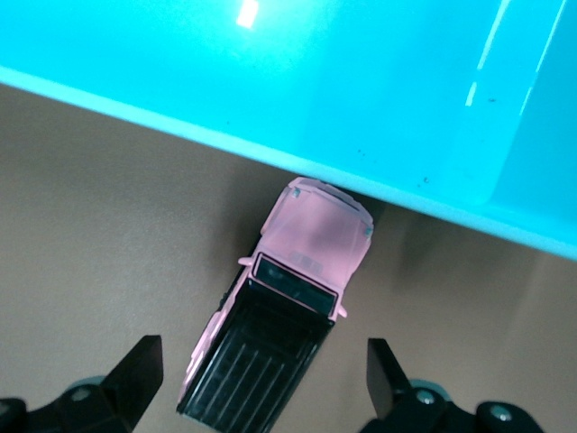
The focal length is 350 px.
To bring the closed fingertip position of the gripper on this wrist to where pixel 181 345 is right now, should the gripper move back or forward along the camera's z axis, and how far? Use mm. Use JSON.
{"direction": "forward", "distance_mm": 27}

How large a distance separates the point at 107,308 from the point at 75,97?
128 millimetres

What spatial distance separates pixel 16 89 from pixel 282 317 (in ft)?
0.566

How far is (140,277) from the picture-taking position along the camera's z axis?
18.6 cm

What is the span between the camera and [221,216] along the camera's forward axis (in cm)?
18.2

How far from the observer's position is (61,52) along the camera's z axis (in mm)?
171

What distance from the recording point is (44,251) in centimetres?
18.4

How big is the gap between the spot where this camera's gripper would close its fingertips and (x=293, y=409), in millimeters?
59

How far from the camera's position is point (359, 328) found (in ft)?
0.621

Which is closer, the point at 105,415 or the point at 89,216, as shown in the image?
the point at 105,415

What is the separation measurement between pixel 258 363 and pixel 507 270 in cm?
14.0

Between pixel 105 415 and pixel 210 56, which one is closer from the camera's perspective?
pixel 105 415

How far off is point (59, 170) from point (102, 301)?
0.239ft

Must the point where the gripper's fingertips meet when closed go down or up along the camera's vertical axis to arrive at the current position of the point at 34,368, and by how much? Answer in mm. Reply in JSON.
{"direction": "down", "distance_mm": 24}

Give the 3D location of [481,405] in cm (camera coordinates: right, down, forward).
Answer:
(5.5, 5.4, 10.0)

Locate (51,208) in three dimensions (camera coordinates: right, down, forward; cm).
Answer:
(-12.5, -0.5, 18.1)

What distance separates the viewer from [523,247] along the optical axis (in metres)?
0.184

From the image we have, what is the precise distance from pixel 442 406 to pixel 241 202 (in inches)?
4.86

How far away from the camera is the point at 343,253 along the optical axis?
14.7cm

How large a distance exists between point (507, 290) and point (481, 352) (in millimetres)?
37

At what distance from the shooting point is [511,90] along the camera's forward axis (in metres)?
0.174

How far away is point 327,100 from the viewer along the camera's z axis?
0.574 feet

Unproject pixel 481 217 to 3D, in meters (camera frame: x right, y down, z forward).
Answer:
(0.055, 0.000, 0.099)

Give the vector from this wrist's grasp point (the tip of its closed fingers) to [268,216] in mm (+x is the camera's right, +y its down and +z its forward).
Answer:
(-1, -60, 16)

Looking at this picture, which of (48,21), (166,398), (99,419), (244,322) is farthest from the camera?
(166,398)

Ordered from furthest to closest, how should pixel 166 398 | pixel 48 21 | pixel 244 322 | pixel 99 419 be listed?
pixel 166 398 → pixel 48 21 → pixel 244 322 → pixel 99 419

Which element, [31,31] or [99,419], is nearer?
[99,419]
